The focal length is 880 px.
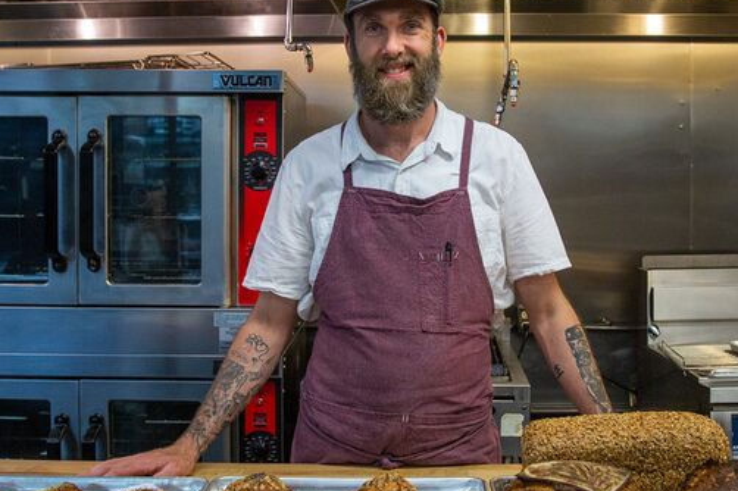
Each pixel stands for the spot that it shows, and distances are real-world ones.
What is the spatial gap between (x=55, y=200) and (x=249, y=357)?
1.69 metres

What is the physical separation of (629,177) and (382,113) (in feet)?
8.18

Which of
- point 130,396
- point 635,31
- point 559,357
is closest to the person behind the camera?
point 559,357

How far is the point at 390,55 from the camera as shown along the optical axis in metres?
2.41

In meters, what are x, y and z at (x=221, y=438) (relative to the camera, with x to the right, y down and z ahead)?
(-0.62, 0.81, 3.70)

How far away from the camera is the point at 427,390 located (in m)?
2.34

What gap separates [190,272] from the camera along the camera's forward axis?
149 inches

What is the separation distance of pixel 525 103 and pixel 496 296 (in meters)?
2.30

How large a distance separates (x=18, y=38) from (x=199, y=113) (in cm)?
153

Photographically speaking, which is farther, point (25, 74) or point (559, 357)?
point (25, 74)

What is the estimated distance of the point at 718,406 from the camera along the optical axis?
334cm

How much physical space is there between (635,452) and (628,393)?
303 centimetres

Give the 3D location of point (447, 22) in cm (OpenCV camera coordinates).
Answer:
(40, -112, 450)

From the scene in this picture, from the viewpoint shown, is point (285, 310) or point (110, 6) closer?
point (285, 310)

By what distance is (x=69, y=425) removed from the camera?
3.72m

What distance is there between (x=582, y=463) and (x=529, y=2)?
345 centimetres

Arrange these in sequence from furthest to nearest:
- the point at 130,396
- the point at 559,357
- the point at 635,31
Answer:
1. the point at 635,31
2. the point at 130,396
3. the point at 559,357

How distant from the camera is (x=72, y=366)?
3.72 meters

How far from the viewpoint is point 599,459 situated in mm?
1543

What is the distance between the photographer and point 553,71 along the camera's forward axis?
4596mm

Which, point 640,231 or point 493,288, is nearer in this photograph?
point 493,288

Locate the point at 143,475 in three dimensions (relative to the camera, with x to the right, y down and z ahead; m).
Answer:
(-0.50, 0.51, 1.95)

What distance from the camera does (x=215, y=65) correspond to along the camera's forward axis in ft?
14.0
